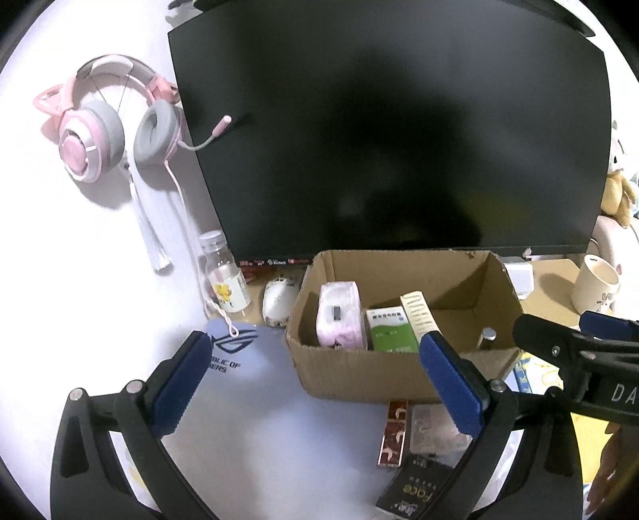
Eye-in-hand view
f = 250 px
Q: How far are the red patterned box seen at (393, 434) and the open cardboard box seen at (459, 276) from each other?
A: roughly 211 mm
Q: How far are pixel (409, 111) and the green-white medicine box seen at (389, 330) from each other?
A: roughly 232 mm
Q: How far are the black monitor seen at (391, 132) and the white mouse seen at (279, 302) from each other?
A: roughly 279 mm
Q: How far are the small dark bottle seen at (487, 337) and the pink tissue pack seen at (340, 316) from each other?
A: roughly 146 mm
